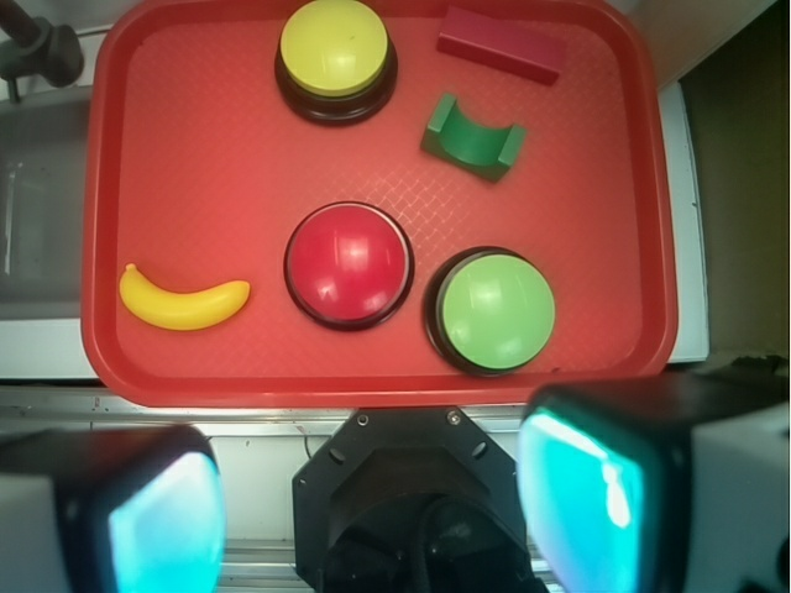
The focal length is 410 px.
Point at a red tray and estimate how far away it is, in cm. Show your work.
Position in the image: (207, 173)
Opposite edges: (87, 203), (668, 203)
Size in the image = 668 - 87 = 581 px
True size ≈ 40.6 cm
Depth = focal length × true size / size in the image = 410 × 40.6 / 581 = 28.7 cm
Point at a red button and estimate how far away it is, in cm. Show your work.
Position in the image: (347, 253)
Opposite edges: (286, 265), (412, 265)
Size in the image = 412 - 286 = 126 px
True size ≈ 7.8 cm
Depth = focal length × true size / size in the image = 410 × 7.8 / 126 = 25.4 cm
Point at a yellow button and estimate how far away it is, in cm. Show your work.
Position in the image: (334, 40)
Opposite edges: (281, 48), (386, 48)
Size in the image = 386 - 281 = 105 px
True size ≈ 7.0 cm
Depth = focal length × true size / size in the image = 410 × 7.0 / 105 = 27.3 cm
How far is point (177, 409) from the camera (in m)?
0.273
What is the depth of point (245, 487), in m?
0.272
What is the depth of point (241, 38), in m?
0.287
